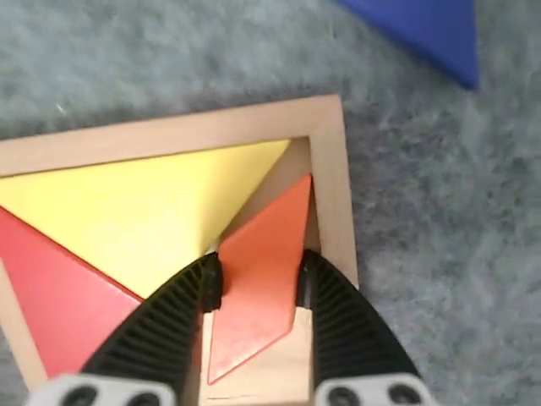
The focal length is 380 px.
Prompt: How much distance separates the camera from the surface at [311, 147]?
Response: 4.4 inches

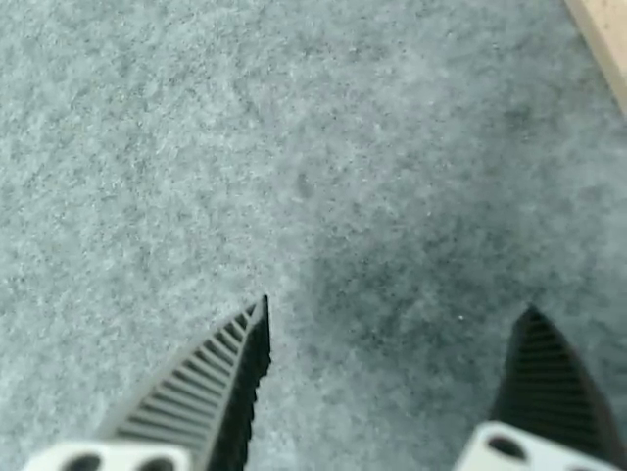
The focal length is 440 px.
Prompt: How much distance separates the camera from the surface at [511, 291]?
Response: 5.0 inches

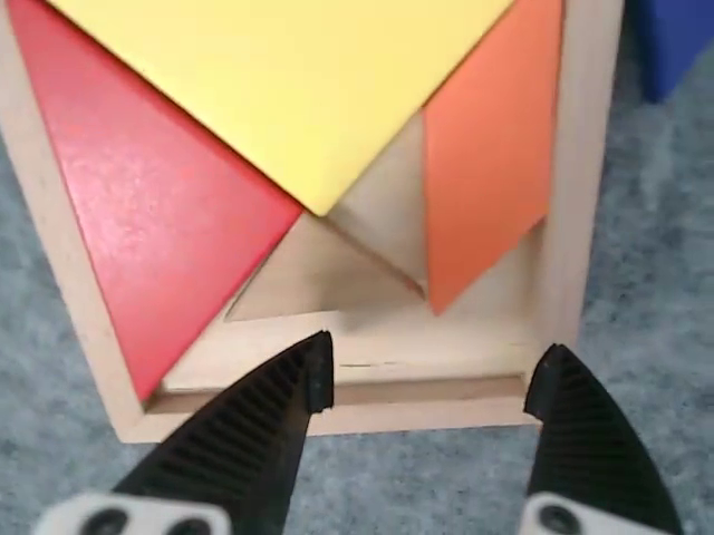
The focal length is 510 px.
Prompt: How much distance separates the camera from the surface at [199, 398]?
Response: 5.6 inches

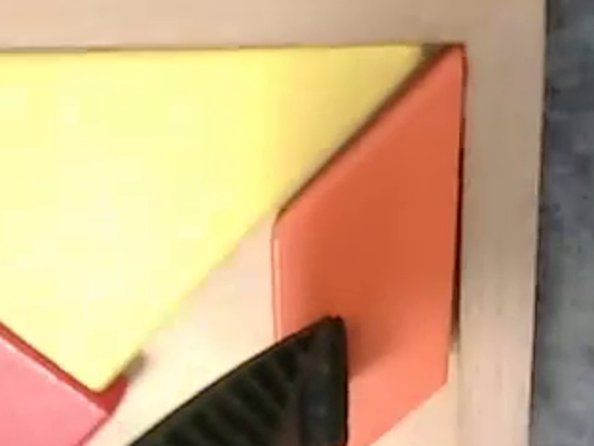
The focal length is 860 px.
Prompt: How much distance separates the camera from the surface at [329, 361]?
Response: 4.5 inches

